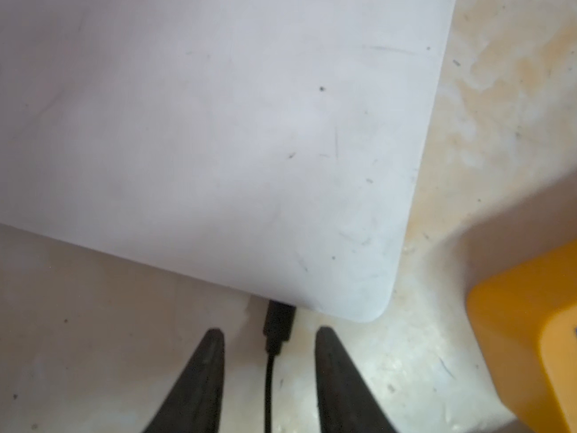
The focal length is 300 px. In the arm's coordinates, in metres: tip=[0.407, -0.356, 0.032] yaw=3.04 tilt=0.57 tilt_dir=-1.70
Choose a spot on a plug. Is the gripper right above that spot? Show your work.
Plug: at (279, 321)
Where the gripper would land: (265, 332)
Offset right in the picture ≈ 0.005 m
Offset up in the picture ≈ 0.003 m
Picture right, in the arm's axes = (cos(yaw), sin(yaw)) = (cos(3.04), sin(3.04)) = (-0.995, 0.101)
Picture up, in the arm's axes = (-sin(yaw), cos(yaw)) = (-0.101, -0.995)
Move = offset right * picture right + offset up * picture up = 0.005 * (-0.995, 0.101) + 0.003 * (-0.101, -0.995) = (-0.005, -0.002) m
Goal = tip + move = (0.407, -0.356) + (-0.005, -0.002) = (0.402, -0.358) m
Distance to move = sqrt((-0.005)^2 + (-0.002)^2) = 0.005 m
Lined up (within 0.02 m)? 0.005 < 0.02, so yes
